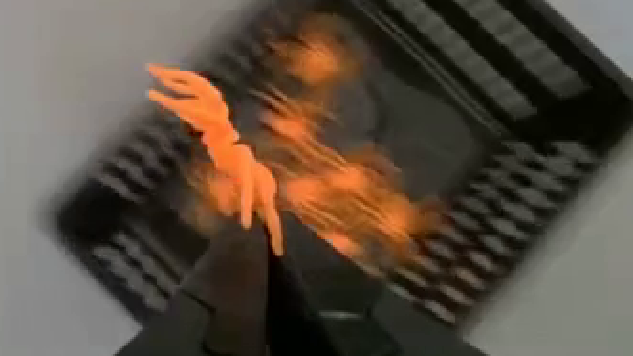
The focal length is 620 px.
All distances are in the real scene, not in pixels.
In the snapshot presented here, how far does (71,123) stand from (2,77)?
3.2cm

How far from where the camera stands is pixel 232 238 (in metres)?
0.089

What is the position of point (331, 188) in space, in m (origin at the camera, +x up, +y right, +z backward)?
(-0.004, 0.004, -0.222)

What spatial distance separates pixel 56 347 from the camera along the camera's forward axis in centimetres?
21.3

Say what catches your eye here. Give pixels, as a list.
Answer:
- orange spider [215, 144]

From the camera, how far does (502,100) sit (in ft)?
0.798

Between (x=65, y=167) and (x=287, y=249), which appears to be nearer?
(x=287, y=249)

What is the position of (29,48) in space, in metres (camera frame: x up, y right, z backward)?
(0.049, -0.109, -0.220)

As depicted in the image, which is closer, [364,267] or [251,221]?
[251,221]

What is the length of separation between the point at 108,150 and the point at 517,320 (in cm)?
16.2

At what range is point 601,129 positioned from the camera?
23.1cm

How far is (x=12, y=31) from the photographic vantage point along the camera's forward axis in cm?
21.9

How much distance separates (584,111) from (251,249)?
0.596 ft

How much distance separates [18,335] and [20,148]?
0.068 meters

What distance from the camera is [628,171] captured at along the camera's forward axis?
25.8 centimetres

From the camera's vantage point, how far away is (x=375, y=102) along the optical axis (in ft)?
0.757

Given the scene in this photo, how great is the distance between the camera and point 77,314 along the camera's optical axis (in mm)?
215
